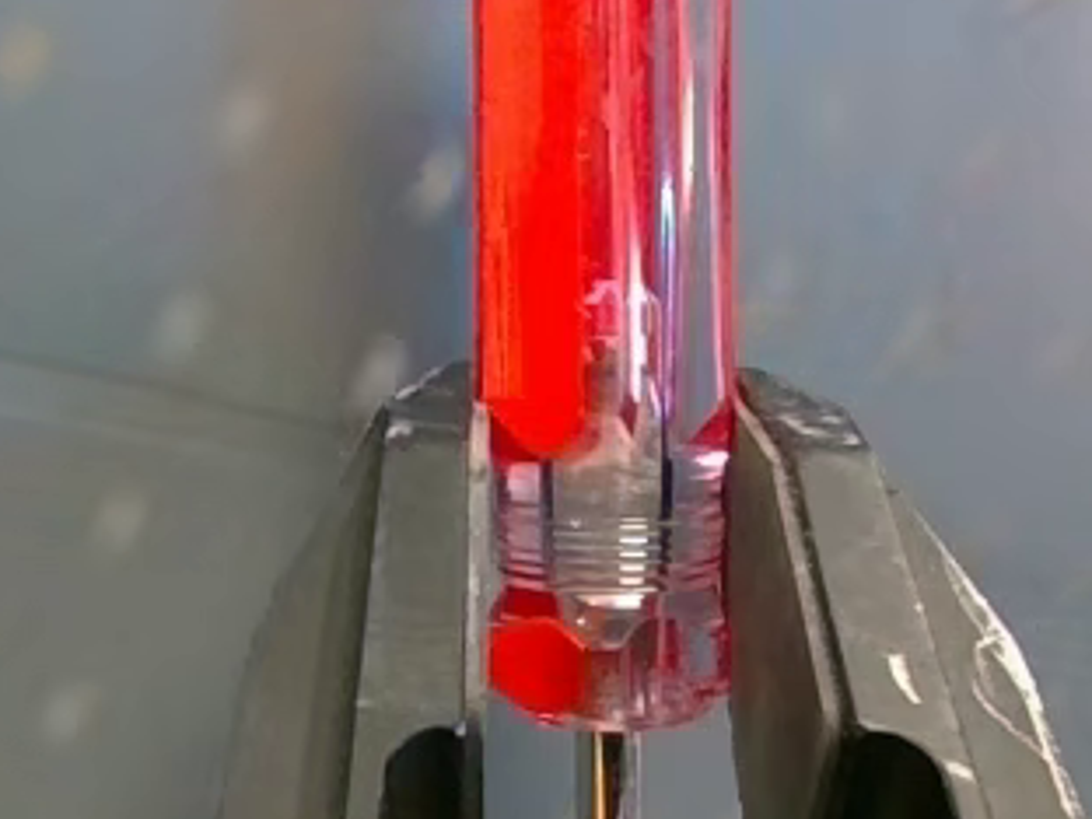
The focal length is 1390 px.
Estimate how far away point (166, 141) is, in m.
0.154
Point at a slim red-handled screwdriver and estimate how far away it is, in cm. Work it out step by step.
Position in the image: (600, 131)
Edge pixels: (474, 199), (733, 199)
Span in the image = 733 - 474 = 259 px
Real span ≈ 2.2 cm
Depth = focal length * real span / span in the image = 1390 * 2.2 / 259 = 11.8 cm
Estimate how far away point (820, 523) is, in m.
0.097
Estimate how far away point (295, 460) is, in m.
0.167
